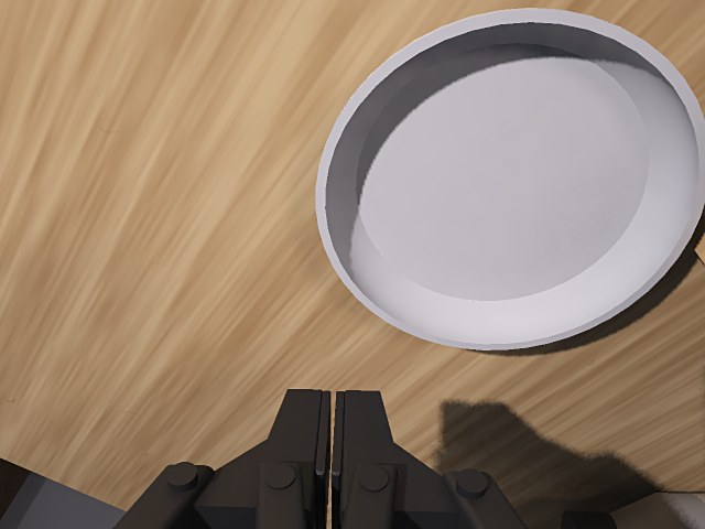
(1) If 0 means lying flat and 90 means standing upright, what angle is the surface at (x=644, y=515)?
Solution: 69°
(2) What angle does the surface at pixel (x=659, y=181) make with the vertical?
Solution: 48°
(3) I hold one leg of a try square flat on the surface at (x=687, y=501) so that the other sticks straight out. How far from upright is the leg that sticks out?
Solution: 60°
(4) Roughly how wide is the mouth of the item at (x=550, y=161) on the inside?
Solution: 7.9 centimeters
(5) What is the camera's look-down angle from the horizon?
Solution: 54°
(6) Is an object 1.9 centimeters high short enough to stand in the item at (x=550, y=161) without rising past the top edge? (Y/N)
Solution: N
